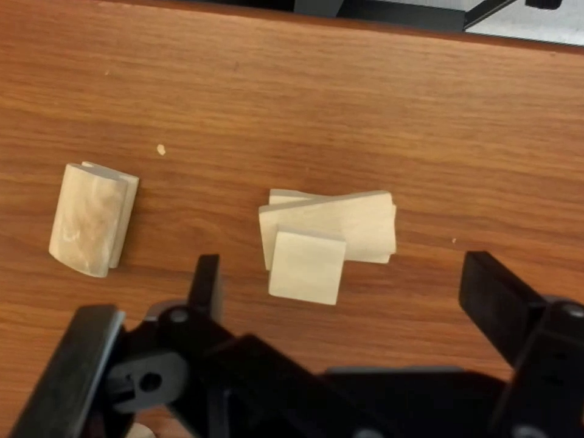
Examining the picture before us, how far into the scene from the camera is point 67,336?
10.1 cm

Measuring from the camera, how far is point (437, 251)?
268 millimetres

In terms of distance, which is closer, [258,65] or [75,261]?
[75,261]

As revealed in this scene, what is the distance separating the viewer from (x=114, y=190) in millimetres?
212

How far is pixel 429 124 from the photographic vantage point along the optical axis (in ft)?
0.84

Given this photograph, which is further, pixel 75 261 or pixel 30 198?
pixel 30 198

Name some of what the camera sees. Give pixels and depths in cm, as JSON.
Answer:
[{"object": "wooden block", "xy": [307, 266], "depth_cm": 21.8}, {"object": "oblong block", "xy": [363, 225], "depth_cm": 22.4}]

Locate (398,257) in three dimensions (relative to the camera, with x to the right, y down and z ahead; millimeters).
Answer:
(63, 23, 267)

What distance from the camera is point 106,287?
253mm

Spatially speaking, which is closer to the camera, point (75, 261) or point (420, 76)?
point (75, 261)

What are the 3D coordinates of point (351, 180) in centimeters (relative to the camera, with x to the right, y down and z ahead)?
(3.4, -2.2, 26.1)

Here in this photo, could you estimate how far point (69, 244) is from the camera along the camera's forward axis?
0.704 feet

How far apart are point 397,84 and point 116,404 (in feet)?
0.70

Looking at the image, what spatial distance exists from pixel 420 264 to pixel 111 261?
17.8cm

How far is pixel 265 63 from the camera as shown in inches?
9.77

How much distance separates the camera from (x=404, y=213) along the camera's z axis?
0.869ft

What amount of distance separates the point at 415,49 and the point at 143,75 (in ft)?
0.50
